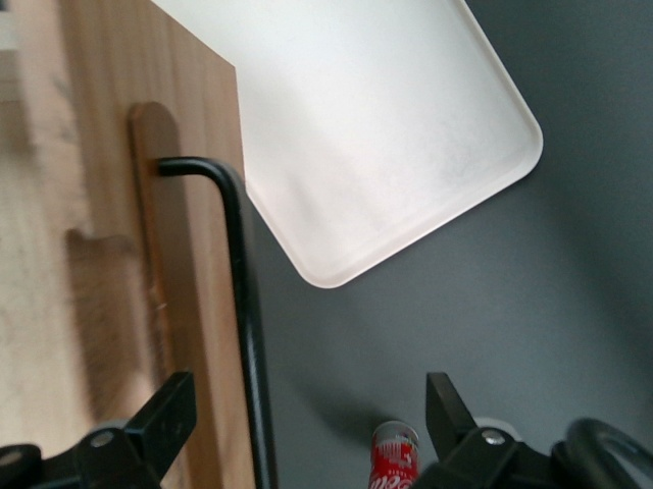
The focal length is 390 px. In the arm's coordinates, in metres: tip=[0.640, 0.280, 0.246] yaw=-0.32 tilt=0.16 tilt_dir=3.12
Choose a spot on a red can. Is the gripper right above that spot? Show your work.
Red can: pixel (394, 457)
Going straight down, the gripper lands at: (360, 252)
Gap right in the picture ≈ 0.037 m
Gap up in the picture ≈ -0.203 m
Picture right, in the arm's axes = (cos(yaw), sin(yaw)) = (cos(-0.32), sin(-0.32)) = (0.949, -0.315)
Picture up, in the arm's axes = (-sin(yaw), cos(yaw)) = (0.315, 0.949)
Move = gap right × picture right + gap up × picture up = 0.037 × (0.949, -0.315) + (-0.203) × (0.315, 0.949) = (-0.029, -0.204) m
Target = tip + move = (0.640, 0.280) + (-0.029, -0.204) = (0.611, 0.076) m
Distance to move = √((-0.029)² + (-0.204)²) = 0.206 m
Lined up (within 0.02 m)? 0.206 ≥ 0.02, so no
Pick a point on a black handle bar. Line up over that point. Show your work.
Black handle bar: pixel (248, 345)
Going straight down, the gripper lands at: (360, 252)
Gap right in the picture ≈ -0.020 m
Gap up in the picture ≈ 0.016 m, after correcting for the viewing angle (in raw pixels, the point is below the landing spot)
Picture right, in the arm's axes = (cos(yaw), sin(yaw)) = (cos(-0.32), sin(-0.32)) = (0.949, -0.315)
Picture up, in the arm's axes = (-sin(yaw), cos(yaw)) = (0.315, 0.949)
Move = gap right × picture right + gap up × picture up = -0.020 × (0.949, -0.315) + 0.016 × (0.315, 0.949) = (-0.014, 0.021) m
Target = tip + move = (0.640, 0.280) + (-0.014, 0.021) = (0.626, 0.301) m
Distance to move = √((-0.014)² + 0.021²) = 0.025 m
Lined up to begin with (within 0.02 m)? 0.025 ≥ 0.02, so no
